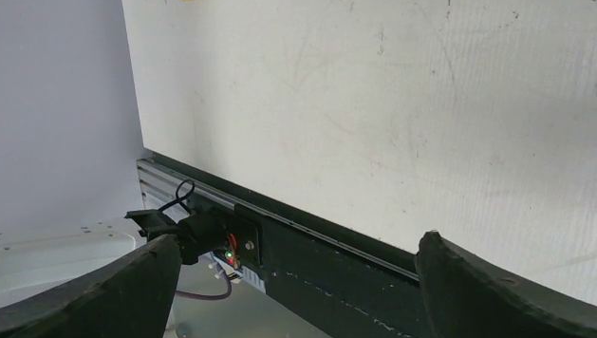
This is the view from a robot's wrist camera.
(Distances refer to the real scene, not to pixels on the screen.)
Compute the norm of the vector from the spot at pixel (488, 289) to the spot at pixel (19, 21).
about 817 mm
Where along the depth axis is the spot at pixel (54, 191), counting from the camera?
about 778 mm
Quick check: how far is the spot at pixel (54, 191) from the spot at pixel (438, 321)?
about 829 mm
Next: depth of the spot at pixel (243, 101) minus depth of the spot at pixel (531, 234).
about 232 mm
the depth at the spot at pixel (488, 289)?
about 92 mm
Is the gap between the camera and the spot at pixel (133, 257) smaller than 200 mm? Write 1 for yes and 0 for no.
1
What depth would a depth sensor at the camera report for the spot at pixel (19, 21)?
about 680 mm
